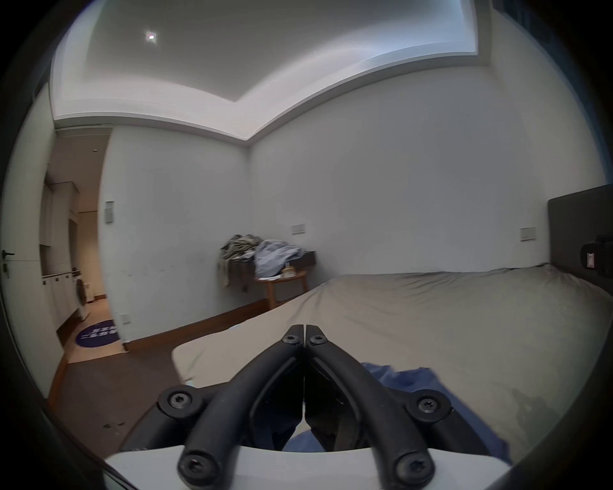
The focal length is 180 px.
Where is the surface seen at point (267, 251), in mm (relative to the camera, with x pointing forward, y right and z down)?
(1537, -337, 50)

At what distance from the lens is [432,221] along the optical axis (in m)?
1.162

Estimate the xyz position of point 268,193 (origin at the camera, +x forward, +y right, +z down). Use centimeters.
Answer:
(218.1, -48.2, -65.4)

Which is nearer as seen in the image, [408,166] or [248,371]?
[248,371]

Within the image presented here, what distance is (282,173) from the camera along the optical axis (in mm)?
2017

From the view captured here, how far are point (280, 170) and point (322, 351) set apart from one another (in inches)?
86.15

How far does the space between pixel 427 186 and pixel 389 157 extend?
0.398 metres

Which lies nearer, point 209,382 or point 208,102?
point 209,382

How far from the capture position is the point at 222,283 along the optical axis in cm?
190.1

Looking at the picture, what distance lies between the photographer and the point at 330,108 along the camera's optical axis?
61.23 inches

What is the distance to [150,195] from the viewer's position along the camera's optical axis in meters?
1.344

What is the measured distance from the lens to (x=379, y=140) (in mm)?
1326

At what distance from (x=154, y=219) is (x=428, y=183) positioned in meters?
2.473

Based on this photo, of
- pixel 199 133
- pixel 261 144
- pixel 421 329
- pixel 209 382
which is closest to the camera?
pixel 209 382

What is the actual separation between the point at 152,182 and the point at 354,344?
2.167 metres

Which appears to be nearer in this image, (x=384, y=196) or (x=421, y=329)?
(x=421, y=329)

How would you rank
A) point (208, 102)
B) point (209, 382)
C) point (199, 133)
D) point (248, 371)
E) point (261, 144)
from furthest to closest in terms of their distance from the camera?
1. point (261, 144)
2. point (199, 133)
3. point (208, 102)
4. point (209, 382)
5. point (248, 371)

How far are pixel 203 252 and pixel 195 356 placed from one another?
152.0 centimetres

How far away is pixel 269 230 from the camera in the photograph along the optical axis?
2.220 meters

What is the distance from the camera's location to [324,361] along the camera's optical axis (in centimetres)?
7.2

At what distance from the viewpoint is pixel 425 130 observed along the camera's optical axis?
3.531 ft

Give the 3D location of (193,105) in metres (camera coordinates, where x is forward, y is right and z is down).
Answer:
(1.456, -1.346, -1.676)

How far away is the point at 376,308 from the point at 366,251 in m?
0.776
